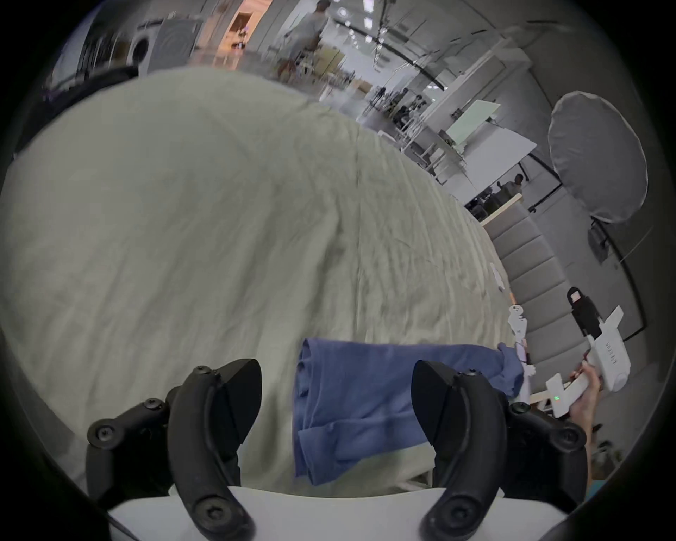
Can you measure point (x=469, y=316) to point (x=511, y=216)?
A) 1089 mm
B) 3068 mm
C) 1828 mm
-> A
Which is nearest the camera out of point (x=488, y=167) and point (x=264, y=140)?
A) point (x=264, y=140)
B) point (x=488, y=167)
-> A
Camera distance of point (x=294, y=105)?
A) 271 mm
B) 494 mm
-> B
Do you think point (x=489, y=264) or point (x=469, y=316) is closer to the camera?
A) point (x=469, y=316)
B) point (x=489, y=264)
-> A
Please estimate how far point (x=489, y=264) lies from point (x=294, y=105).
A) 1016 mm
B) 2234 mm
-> A
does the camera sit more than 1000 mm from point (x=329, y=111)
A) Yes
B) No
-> B
